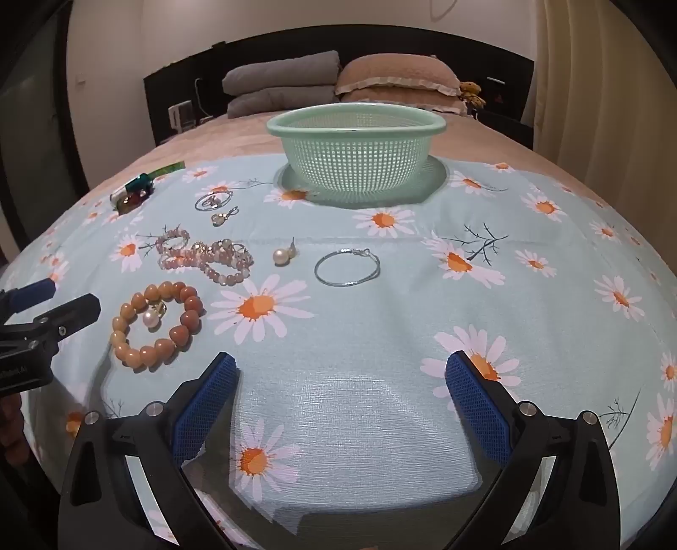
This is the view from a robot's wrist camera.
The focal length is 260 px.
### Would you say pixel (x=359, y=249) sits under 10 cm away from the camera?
No.

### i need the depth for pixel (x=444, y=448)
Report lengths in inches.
I'd say 3.4 in.

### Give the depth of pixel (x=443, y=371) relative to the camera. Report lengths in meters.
0.114 m or so.

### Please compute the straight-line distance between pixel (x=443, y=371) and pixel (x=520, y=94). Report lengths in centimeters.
Estimated: 205.0 cm.

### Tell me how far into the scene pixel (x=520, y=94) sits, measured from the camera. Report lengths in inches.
Depth: 43.3 in.

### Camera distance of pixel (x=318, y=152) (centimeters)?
Around 21.4 cm.

